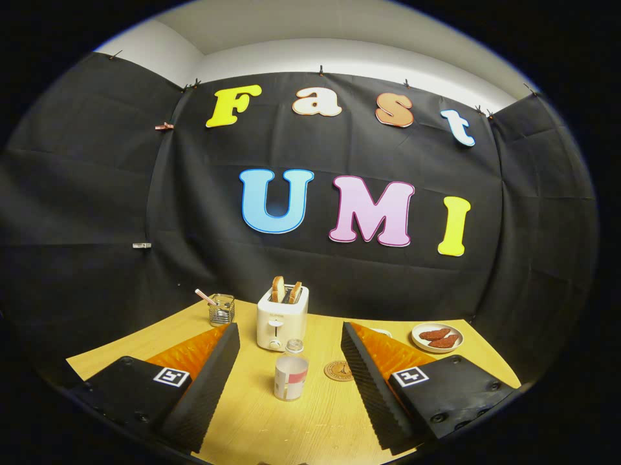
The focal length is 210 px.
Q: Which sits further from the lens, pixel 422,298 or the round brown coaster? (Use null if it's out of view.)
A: pixel 422,298
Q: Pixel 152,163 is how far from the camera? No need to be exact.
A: 832 millimetres
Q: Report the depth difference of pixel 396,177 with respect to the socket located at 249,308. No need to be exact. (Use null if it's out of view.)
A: null
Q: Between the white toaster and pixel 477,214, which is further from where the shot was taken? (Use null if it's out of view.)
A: pixel 477,214
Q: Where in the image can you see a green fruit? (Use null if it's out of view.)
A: null
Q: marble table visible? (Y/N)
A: N
